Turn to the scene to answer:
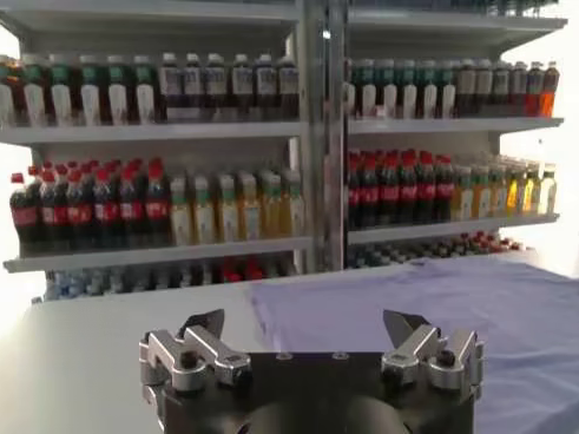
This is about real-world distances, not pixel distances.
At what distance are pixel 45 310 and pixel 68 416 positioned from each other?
0.739 feet

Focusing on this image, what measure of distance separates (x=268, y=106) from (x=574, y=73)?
62.15 inches

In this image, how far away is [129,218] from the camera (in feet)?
2.54

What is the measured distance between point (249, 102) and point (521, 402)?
67.4cm

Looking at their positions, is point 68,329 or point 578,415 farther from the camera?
point 68,329

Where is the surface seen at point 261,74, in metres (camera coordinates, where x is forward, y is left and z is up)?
(0.791, 0.058, 0.287)

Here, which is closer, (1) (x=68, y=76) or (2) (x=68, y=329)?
(2) (x=68, y=329)

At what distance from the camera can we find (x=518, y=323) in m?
0.47

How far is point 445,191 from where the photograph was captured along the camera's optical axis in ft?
3.05

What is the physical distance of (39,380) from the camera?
0.38 metres

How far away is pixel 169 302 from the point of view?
0.53 meters

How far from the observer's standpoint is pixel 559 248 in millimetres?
716

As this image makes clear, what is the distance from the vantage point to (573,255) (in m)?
0.69

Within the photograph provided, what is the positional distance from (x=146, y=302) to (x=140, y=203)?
30.6cm

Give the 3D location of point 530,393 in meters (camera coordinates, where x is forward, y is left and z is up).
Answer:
(0.355, -0.220, -0.161)

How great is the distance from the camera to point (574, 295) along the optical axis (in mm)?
539

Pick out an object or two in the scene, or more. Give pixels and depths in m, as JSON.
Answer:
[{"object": "shirt", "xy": [517, 330], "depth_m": 0.457}]
